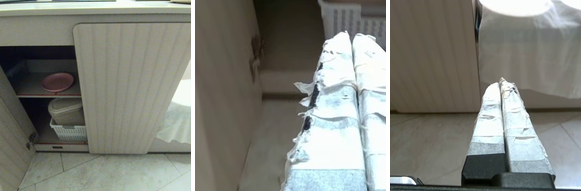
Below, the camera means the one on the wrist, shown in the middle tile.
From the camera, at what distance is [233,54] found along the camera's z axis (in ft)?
2.09

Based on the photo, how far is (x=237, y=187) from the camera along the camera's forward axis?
2.397 feet

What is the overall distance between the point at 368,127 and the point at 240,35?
59.9 cm

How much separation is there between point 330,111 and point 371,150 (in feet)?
0.05

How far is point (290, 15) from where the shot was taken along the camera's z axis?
1.00m

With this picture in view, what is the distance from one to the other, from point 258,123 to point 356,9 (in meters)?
0.37

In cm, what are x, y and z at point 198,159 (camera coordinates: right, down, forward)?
(-13.6, 9.6, 54.9)

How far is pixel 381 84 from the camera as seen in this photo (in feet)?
0.31

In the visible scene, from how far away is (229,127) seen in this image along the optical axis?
65.4cm

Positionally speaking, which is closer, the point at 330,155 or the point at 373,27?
the point at 330,155

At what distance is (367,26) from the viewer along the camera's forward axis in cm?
73.8

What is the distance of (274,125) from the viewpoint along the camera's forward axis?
0.88 m

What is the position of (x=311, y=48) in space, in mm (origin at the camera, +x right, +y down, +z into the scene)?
(58, -123, 905)

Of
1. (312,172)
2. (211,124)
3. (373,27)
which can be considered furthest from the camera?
(373,27)

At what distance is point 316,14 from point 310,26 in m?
0.05

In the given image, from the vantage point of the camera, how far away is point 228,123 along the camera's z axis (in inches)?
25.16

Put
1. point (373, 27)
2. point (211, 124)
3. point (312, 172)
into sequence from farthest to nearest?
point (373, 27) > point (211, 124) > point (312, 172)

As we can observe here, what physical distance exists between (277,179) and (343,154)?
740 mm

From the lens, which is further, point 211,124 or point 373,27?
point 373,27

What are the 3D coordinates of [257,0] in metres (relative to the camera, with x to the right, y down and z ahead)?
(-0.096, -0.284, 1.046)

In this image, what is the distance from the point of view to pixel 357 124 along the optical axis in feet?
0.28
